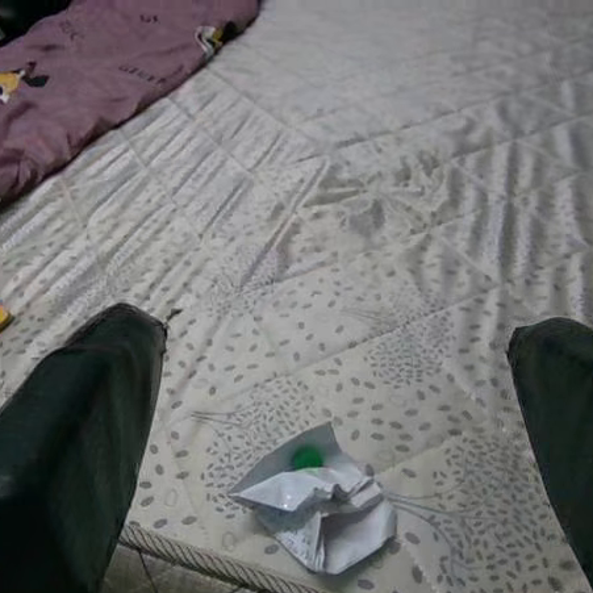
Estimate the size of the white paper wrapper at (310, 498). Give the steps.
Real size ≈ 7.5 cm
Opposite edges: (273, 451), (359, 559)
Apparent size = √((359 − 273)² + (559 − 451)²) = 138 px
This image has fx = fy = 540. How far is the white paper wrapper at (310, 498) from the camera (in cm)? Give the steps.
Depth = focal length × real size ÷ apparent size = 540 × 7.5 ÷ 138 = 29.3 cm
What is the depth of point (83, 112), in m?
0.73
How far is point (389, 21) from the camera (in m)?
0.95
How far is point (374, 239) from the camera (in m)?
0.50
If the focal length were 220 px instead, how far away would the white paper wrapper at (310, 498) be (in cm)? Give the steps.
Depth = focal length × real size ÷ apparent size = 220 × 7.5 ÷ 138 = 12.0 cm
